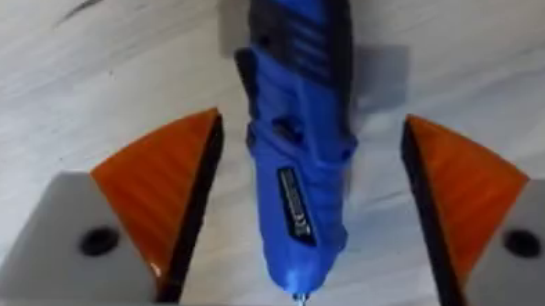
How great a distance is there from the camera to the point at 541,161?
0.286m

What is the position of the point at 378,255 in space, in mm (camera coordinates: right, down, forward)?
(70, 67, 334)

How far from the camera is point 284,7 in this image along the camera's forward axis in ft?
0.737

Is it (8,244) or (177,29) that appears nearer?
(177,29)

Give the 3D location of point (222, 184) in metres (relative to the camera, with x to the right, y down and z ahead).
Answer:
(-0.031, 0.020, 0.320)

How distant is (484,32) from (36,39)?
24.2 cm

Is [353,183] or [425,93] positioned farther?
[353,183]

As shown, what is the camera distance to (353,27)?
26.0 cm

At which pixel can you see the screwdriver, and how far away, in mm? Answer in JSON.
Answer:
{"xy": [298, 130], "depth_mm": 249}

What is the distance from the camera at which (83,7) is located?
0.894 ft

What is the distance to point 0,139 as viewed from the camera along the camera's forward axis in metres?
0.322

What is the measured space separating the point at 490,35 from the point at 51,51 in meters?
0.239

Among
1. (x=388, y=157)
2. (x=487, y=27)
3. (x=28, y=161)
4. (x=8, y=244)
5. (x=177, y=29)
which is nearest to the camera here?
(x=487, y=27)

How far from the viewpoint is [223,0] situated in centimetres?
26.1

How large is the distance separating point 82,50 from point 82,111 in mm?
39

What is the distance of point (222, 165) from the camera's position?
0.313 m

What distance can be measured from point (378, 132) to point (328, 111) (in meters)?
0.057

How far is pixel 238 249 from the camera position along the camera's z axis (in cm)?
34.6
